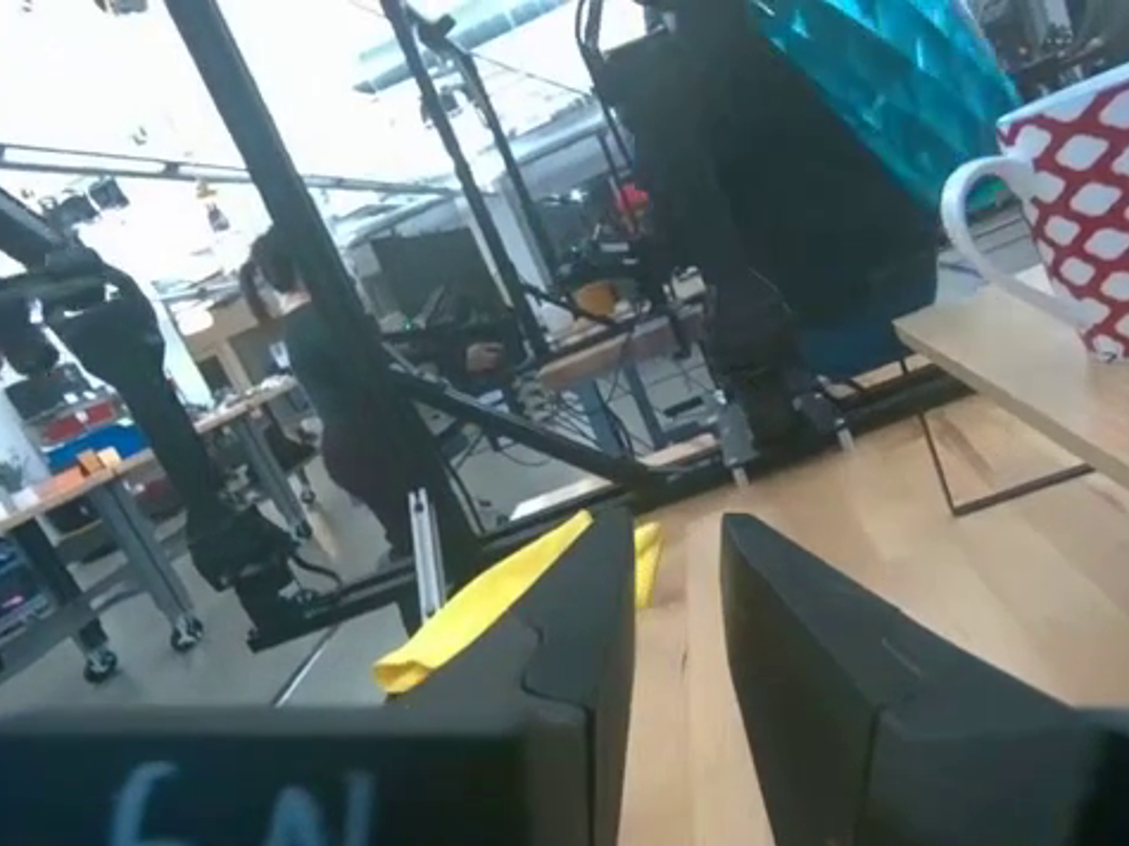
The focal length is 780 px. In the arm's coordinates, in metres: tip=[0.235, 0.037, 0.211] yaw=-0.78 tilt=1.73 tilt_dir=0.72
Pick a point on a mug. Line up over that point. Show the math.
Mug: pixel (1120, 143)
Going straight down, the gripper lands: below the image
Error right in the image ≈ 0.190 m
Error up in the image ≈ 0.184 m
Image right, in the arm's axes = (cos(yaw), sin(yaw)) = (cos(-0.78), sin(-0.78)) = (0.711, -0.703)
Image up, in the arm's axes = (-sin(yaw), cos(yaw)) = (0.703, 0.711)
Move = error right · image right + error up · image up = 0.190 · (0.711, -0.703) + 0.184 · (0.703, 0.711) = (0.264, -0.003) m
New position = tip + move = (0.235, 0.037) + (0.264, -0.003) = (0.499, 0.034) m
Distance to move = √(0.264² + (-0.003)²) = 0.264 m
Lined up already (within 0.02 m)? 0.264 ≥ 0.02, so no
